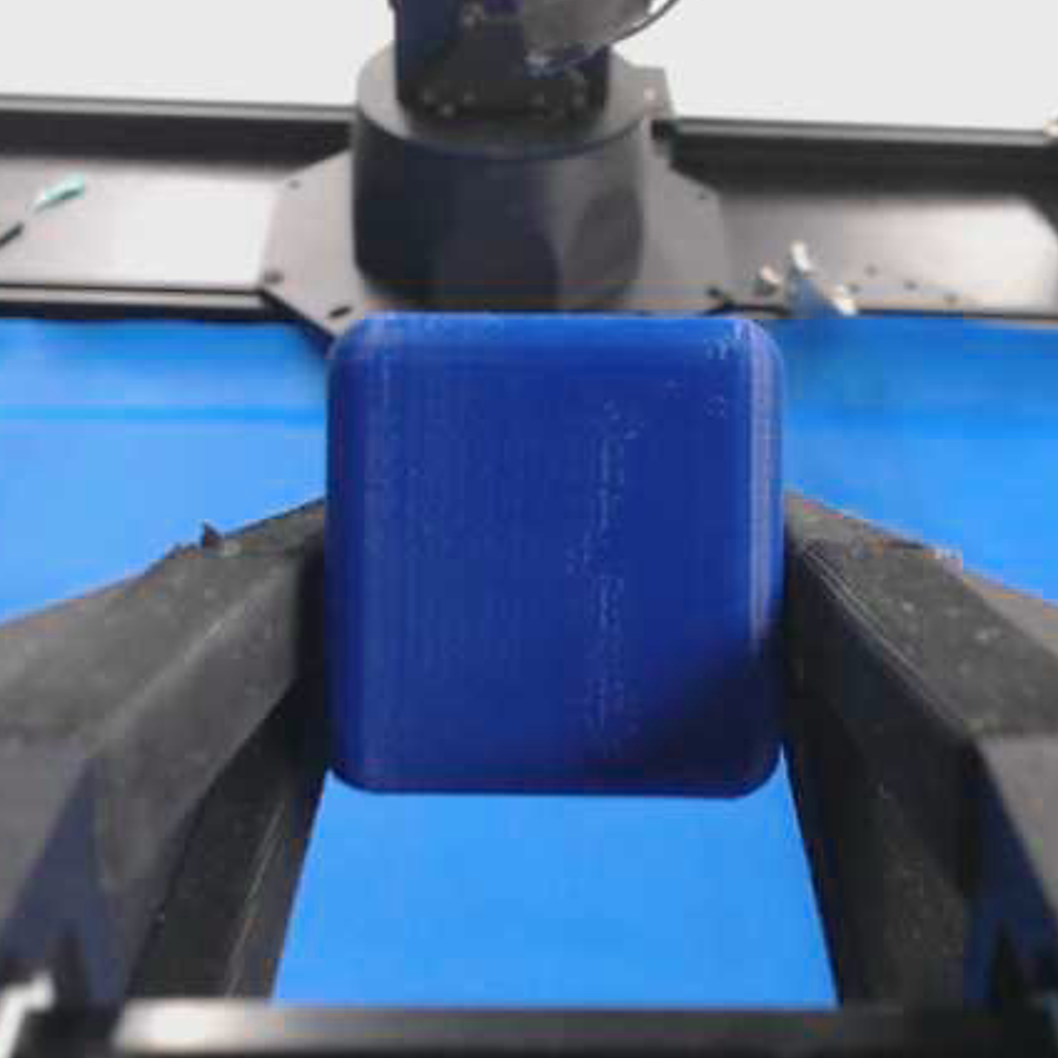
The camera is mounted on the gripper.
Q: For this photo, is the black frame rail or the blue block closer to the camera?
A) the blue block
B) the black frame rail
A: A
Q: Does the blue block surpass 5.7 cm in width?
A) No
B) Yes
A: A
